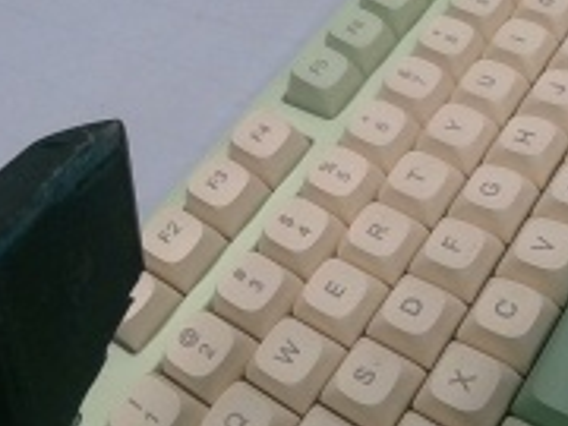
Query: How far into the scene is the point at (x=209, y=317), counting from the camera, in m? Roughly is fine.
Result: Around 0.17 m
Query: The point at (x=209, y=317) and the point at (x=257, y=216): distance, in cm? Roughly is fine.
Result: Around 3 cm
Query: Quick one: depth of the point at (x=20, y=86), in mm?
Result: Around 320 mm
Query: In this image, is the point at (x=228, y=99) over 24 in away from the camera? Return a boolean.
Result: False
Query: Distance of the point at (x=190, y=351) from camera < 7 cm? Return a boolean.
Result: False
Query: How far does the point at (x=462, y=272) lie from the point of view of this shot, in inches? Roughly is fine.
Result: Around 6 in
